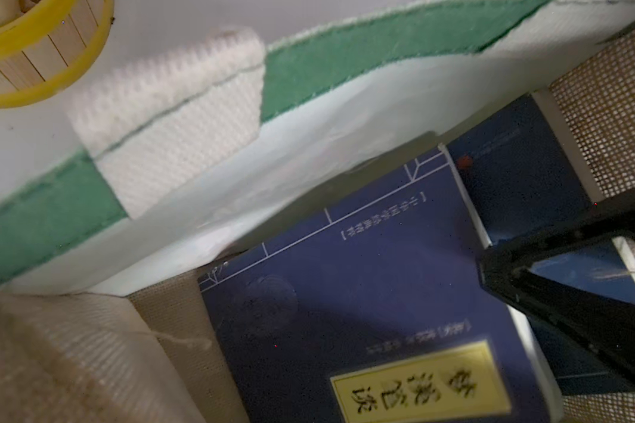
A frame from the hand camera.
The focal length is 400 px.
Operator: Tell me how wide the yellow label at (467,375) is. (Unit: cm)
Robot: 3.5
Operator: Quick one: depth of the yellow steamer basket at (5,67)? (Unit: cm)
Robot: 24.9
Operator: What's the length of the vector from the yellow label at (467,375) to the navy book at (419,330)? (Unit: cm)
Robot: 3.1
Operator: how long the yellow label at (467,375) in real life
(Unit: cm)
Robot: 9.0
